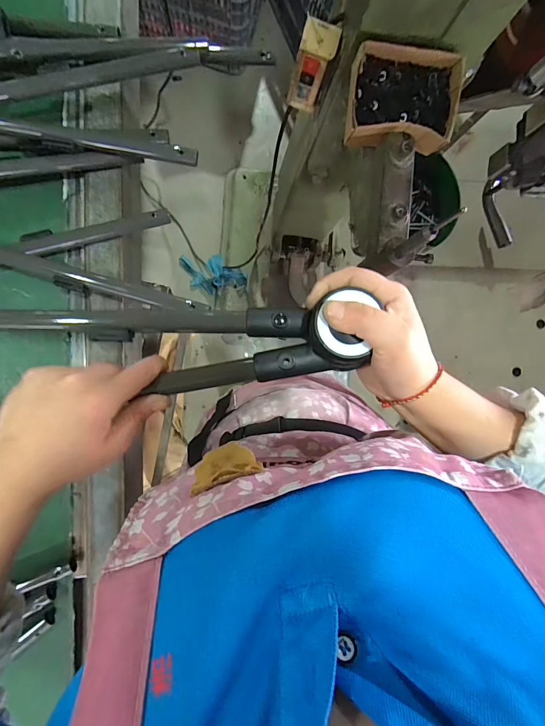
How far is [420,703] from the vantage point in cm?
14.2

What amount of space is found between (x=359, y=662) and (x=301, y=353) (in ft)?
0.613

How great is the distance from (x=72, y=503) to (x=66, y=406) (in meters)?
0.283

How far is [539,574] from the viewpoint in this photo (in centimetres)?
16.3

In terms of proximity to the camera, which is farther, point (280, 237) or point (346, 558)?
point (280, 237)

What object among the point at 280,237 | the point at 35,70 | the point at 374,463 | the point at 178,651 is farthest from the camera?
the point at 280,237

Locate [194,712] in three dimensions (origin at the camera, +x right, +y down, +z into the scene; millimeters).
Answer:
(-31, 142, 148)

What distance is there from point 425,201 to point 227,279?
30.58 inches

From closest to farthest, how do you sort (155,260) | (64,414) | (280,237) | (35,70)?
(64,414)
(35,70)
(280,237)
(155,260)

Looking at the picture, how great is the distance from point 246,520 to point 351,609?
0.209ft

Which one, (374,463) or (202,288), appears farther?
(202,288)

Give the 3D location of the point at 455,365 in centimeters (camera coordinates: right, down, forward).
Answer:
(84.2, 1.3, 168.6)

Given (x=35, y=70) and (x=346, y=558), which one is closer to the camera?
(x=346, y=558)

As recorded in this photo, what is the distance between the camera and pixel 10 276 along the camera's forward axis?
459 mm

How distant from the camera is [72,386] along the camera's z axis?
25.4 centimetres

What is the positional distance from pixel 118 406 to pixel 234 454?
93mm

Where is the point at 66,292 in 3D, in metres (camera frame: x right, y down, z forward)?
(-0.262, -0.090, 0.466)

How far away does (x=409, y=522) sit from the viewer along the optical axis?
18.1 centimetres

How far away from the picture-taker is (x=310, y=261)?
3.855ft

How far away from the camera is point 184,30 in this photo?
1.171 metres

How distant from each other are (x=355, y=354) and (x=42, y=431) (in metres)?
0.225

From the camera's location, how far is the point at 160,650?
167 mm

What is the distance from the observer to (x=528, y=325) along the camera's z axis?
140.2 cm
